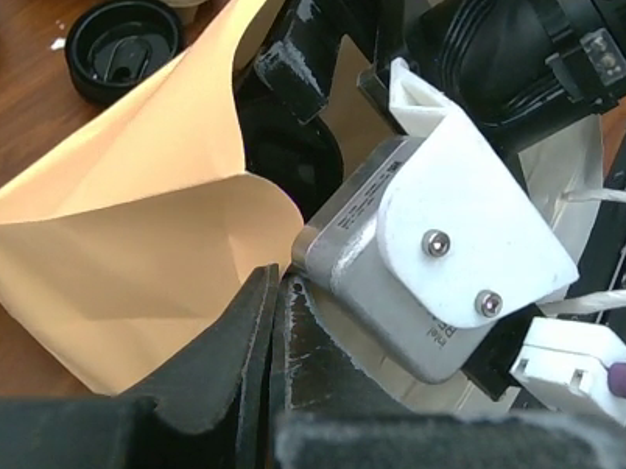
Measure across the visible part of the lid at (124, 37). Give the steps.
True span ~ 9.1 cm
Edge pixels: (72, 77), (168, 6)
Span in pixels = sqrt((168 - 72)**2 + (77 - 6)**2) = 119 px
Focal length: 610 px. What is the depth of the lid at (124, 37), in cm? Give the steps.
Depth = focal length * true span / span in pixels = 610 * 9.1 / 119 = 46.6 cm
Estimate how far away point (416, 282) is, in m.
0.12
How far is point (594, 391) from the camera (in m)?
0.12
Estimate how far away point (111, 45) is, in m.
0.47
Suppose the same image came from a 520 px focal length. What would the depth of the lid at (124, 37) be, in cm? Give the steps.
Depth = focal length * true span / span in pixels = 520 * 9.1 / 119 = 39.8 cm
